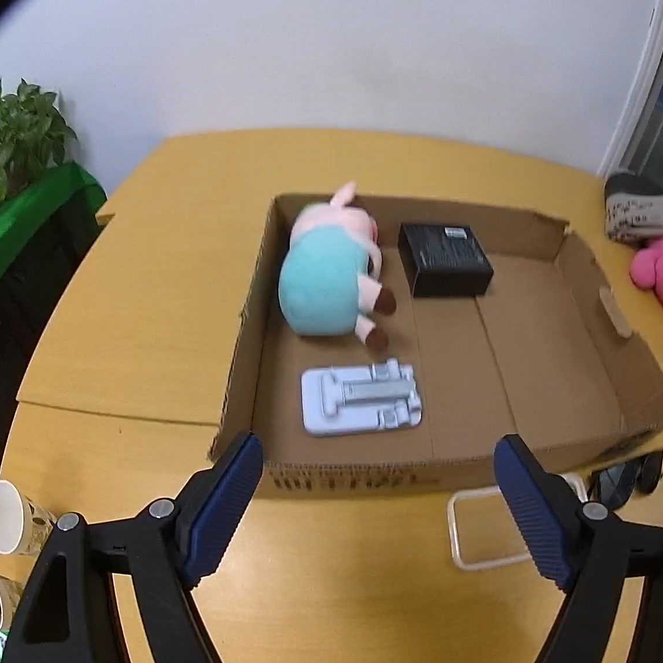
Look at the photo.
**Question:** Left or right: which way does the black box located at (445,260) travel to reach the pig plush located at (329,278) in this shot?
**Answer:** left

**Question:** Is the open cardboard box located at (409,476) at a smaller or larger distance from the camera than the black box located at (445,260)? Say closer or farther.
**Answer:** closer

**Question:** Does the black box located at (445,260) need to move down or up in the image so that it reaches the open cardboard box located at (409,476)?
**Answer:** down

**Question:** i want the black box located at (445,260) where the grey phone stand located at (364,406) is. how far left/right, up/down and forward/back in camera terms? In inches, please. Use signs: + is right and up and forward.
**Answer:** [-3.6, -6.0, -3.7]

